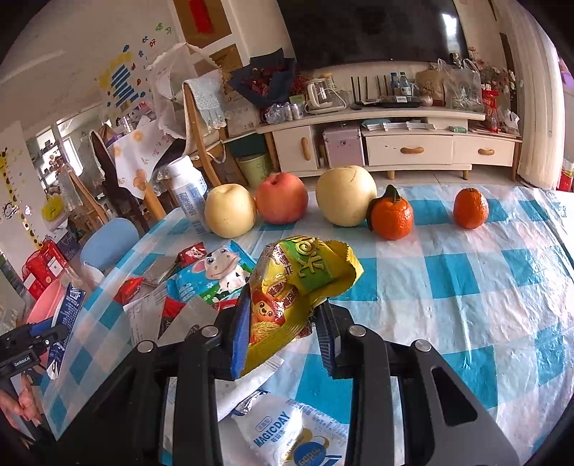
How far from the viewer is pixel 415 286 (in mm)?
181

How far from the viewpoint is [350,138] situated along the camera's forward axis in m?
1.108

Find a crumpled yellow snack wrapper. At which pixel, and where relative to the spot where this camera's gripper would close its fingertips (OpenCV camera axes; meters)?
[297,283], offset (0.006, -0.013, -0.024)

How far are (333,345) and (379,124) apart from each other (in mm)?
1325

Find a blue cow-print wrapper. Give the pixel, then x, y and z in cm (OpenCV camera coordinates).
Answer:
[215,276], at (-7.5, 4.6, 23.0)

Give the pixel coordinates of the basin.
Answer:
(45, 301)

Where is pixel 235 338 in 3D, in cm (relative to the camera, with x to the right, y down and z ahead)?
(-1.7, 3.8, 7.2)

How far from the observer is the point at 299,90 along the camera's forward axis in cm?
121.5

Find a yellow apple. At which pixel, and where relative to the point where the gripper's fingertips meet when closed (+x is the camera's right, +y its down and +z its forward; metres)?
[229,212], offset (-0.075, -0.067, 0.167)

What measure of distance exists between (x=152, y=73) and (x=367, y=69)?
1.314 m

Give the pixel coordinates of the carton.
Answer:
(68, 315)

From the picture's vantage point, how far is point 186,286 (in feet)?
0.740

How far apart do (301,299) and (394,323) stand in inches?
4.45

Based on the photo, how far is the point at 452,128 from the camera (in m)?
0.890

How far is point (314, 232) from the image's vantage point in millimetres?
292

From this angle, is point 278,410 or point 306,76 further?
point 306,76

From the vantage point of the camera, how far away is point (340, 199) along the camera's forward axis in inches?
9.94

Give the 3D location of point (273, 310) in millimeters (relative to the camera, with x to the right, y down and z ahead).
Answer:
(-5, 36, 100)

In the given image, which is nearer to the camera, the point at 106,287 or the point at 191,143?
the point at 106,287

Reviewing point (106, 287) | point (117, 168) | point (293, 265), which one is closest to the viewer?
point (293, 265)

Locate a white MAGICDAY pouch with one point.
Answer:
(283,430)

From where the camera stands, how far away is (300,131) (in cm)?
119.8

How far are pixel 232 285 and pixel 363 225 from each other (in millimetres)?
180
